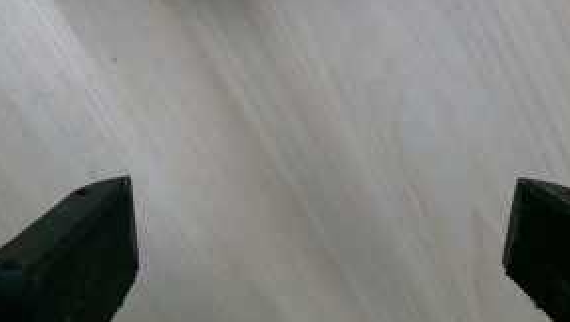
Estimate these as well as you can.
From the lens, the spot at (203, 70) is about 18.7 cm away.
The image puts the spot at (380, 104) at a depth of 19.6 cm.
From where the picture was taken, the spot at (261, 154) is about 19.5 cm away.
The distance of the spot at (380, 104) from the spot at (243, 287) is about 10.7 cm.
